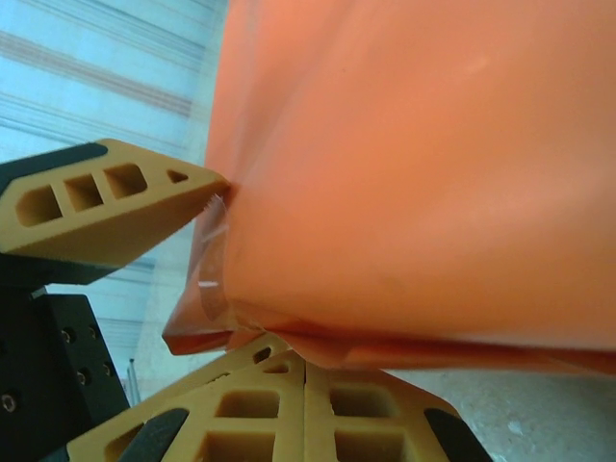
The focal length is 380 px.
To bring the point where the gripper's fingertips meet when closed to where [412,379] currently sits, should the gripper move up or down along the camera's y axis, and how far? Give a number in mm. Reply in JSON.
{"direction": "down", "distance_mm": 19}

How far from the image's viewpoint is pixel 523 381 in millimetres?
100

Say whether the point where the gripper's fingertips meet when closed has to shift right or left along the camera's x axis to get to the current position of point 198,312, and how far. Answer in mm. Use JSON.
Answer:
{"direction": "left", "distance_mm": 28}

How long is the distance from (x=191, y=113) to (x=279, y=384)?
2.095 ft

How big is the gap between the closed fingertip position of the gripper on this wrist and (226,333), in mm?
29

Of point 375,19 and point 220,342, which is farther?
point 220,342

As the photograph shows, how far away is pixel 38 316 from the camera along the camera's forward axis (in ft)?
0.422

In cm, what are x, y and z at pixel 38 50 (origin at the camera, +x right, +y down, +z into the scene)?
(-41.3, -27.5, 58.0)

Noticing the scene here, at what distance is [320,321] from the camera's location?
59mm

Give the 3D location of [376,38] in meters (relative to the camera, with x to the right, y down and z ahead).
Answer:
(0.010, -0.028, 0.055)

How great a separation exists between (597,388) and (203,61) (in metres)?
0.724

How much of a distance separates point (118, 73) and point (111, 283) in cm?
36.0

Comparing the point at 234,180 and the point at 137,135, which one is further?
the point at 137,135

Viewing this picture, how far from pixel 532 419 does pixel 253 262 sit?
0.084 meters

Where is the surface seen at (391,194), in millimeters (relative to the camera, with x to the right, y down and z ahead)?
(10, -4, 45)

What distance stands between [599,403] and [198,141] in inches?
20.22

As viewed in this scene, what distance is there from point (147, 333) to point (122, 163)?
0.544 meters

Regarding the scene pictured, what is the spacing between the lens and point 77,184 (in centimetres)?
11.0

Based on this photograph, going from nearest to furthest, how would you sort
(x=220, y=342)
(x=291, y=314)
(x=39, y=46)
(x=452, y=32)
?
1. (x=452, y=32)
2. (x=291, y=314)
3. (x=220, y=342)
4. (x=39, y=46)

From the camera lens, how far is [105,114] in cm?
63.3

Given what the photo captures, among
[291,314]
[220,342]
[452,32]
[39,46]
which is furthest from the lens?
[39,46]

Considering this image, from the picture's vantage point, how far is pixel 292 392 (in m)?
0.070

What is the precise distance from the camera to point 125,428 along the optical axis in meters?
0.089

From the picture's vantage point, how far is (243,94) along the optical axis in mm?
134

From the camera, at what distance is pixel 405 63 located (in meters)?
0.049

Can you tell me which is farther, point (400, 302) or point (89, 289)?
point (89, 289)

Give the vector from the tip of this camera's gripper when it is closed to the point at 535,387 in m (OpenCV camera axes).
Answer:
(0.059, 0.007, 0.003)
